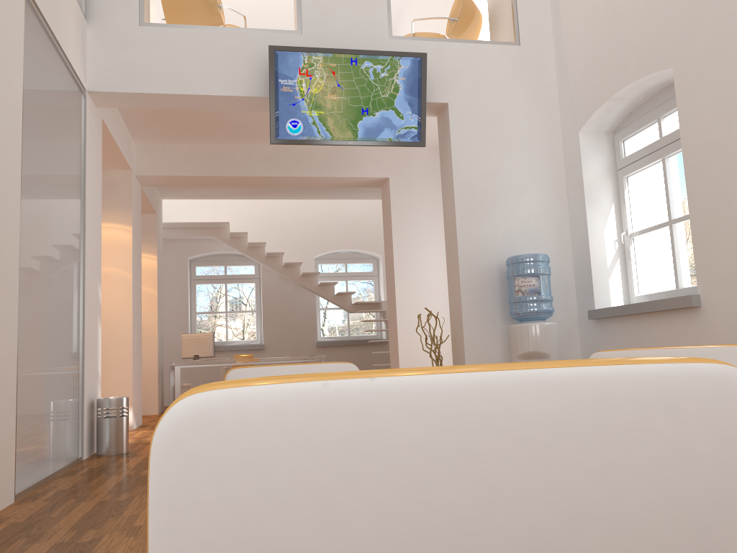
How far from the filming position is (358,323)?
1412 cm

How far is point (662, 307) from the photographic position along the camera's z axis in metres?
4.61

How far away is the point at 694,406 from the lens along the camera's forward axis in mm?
944

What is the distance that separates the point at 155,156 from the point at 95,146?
222 centimetres

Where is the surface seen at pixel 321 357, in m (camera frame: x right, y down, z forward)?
(-0.73, 1.25, 9.83)

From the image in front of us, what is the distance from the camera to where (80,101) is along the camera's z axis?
5193 millimetres

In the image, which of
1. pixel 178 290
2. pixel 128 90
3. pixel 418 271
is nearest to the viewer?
pixel 128 90

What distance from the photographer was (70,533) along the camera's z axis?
271 centimetres

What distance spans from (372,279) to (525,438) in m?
11.6

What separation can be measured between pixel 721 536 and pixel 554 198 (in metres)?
5.36

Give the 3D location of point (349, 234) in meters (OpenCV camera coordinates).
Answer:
(-0.36, -0.80, 12.19)

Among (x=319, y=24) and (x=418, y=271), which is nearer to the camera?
(x=319, y=24)

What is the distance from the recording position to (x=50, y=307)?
4.24 m

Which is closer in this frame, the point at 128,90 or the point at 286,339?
the point at 128,90

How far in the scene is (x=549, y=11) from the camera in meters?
6.27

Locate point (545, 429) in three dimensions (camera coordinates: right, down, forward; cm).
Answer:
(25, 22, 91)

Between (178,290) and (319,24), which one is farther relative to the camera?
(178,290)

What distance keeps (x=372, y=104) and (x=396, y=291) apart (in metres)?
3.05

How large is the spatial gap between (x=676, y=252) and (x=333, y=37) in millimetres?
3477

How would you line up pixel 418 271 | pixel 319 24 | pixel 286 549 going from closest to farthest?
pixel 286 549 → pixel 319 24 → pixel 418 271

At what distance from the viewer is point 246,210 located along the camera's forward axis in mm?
11871

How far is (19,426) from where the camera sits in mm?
3602

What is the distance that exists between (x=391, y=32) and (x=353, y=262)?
270 inches
